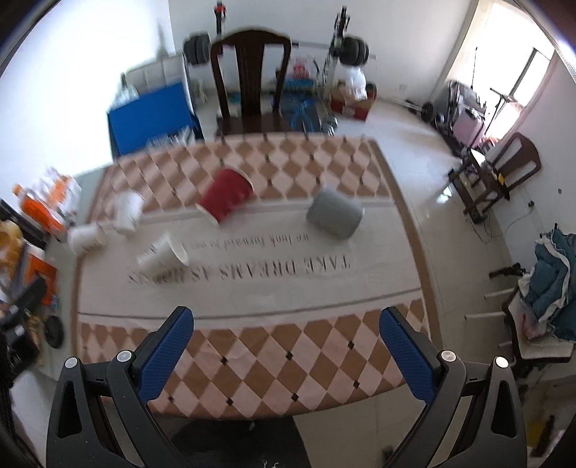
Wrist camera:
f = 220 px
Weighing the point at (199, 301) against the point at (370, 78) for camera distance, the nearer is the point at (199, 301).
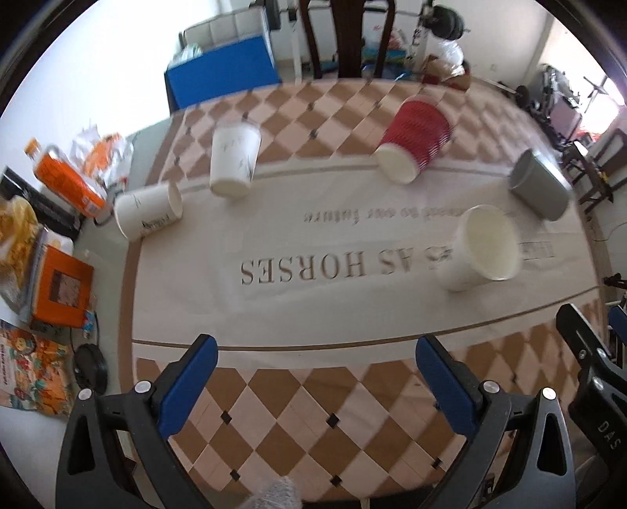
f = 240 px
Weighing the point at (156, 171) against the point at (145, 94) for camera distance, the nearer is the point at (156, 171).
